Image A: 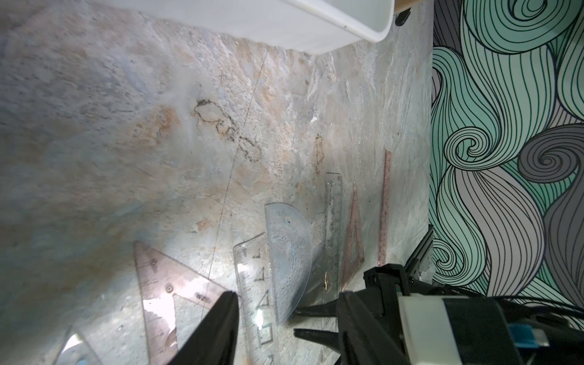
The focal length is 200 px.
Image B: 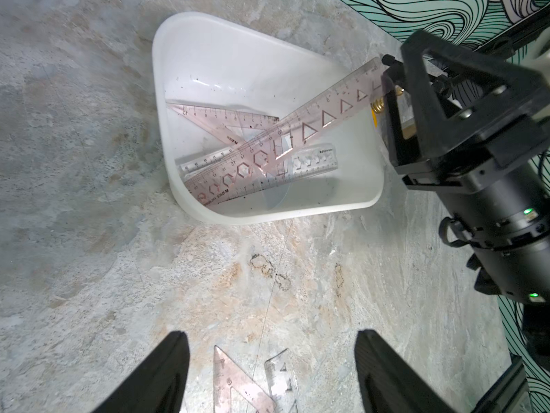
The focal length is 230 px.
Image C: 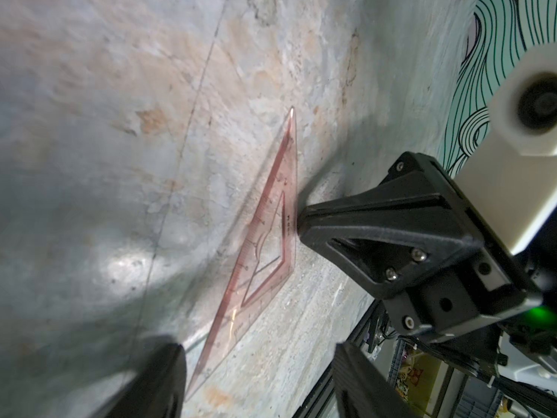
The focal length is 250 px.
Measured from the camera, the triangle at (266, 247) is 12.8 cm away.
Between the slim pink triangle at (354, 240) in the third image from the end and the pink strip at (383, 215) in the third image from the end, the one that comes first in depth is the slim pink triangle.
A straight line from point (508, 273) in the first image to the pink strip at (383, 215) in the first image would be 52.5 cm long.
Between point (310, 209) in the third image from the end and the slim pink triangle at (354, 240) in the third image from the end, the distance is 11.2 cm.
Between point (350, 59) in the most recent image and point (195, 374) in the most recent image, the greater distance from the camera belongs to point (350, 59) in the most recent image.
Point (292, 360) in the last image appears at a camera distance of 18.8 cm.
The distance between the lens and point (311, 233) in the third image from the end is 21.5 cm.
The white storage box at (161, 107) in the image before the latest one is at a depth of 15.4 cm.
